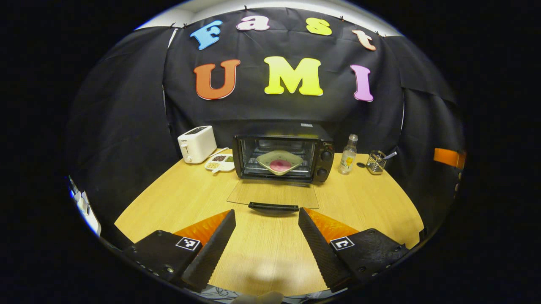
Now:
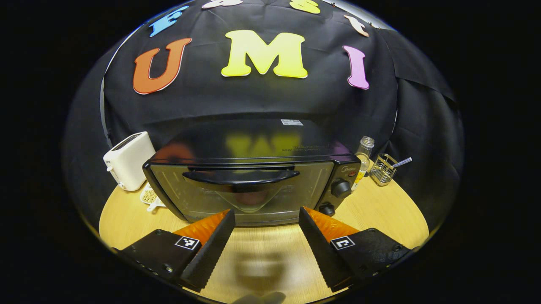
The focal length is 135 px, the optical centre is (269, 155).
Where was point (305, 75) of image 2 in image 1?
[321, 93]
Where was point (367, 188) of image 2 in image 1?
[361, 175]
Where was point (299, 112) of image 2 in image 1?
[316, 120]
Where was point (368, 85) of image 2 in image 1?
[373, 97]
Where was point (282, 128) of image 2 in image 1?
[301, 128]
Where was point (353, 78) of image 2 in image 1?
[358, 93]
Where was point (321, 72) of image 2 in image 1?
[333, 90]
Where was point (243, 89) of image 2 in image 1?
[279, 102]
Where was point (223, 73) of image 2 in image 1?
[265, 91]
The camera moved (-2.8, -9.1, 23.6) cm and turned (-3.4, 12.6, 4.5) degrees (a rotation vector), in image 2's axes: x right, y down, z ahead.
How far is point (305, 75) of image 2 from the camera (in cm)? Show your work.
In image 1: (321, 93)
Lens distortion: too large to triangulate
Depth by eye ≈ 44.4 cm
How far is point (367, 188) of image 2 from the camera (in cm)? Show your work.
In image 1: (361, 175)
Lens distortion: too large to triangulate
Depth by eye ≈ 33.3 cm
